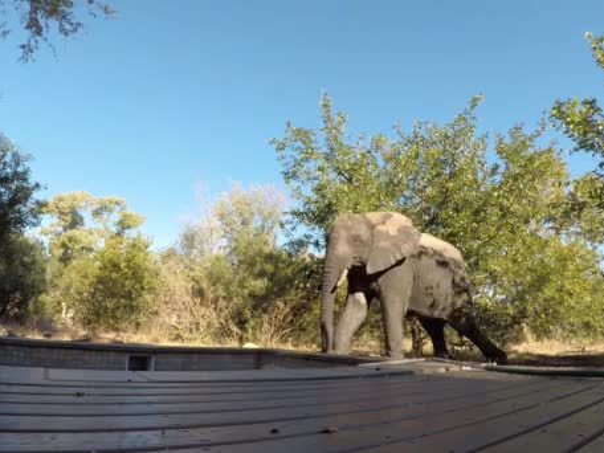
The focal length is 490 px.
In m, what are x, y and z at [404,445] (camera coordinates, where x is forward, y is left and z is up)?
(1.56, -0.32, -0.69)

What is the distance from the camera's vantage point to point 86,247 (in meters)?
38.9

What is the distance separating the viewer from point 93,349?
7.24 m

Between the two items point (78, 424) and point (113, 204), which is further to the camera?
point (113, 204)

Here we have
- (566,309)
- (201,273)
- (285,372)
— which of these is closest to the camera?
(285,372)

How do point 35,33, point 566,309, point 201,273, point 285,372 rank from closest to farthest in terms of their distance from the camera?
point 285,372
point 35,33
point 566,309
point 201,273

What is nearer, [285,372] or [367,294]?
[285,372]

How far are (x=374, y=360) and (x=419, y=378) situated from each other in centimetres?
135

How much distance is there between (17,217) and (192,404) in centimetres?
1251

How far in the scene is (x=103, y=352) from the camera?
729cm

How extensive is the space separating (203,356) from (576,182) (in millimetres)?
8783

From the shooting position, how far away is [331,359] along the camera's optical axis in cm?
601

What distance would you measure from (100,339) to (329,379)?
1054cm

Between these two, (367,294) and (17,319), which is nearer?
(367,294)

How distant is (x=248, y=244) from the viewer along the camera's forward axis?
15.5 m

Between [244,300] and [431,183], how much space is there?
20.7ft

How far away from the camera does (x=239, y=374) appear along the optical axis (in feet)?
11.3

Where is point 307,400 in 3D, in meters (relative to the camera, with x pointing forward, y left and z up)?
(2.52, -0.03, -0.90)

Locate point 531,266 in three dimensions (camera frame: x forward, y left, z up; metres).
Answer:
(11.19, -5.09, -0.90)

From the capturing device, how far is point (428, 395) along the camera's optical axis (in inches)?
116

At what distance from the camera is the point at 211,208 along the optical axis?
80.0ft

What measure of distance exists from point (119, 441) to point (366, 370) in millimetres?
3221

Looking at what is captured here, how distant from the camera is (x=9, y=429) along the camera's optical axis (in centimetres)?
136
